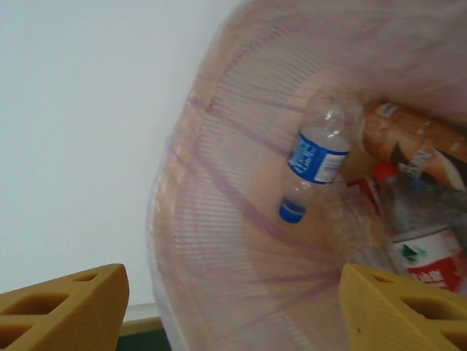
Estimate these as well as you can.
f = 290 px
**Question:** Would the fingertips undershoot the level of the blue-capped bottle were the gripper moved 0.5 m forward along its axis?
**Answer:** No.

**Question:** Based on this photo, does the end effector appear right of the blue-capped bottle?
**Answer:** No.

**Question:** Horizontally, is the blue label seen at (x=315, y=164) to the left or right of the gripper in the frame?
**Answer:** right

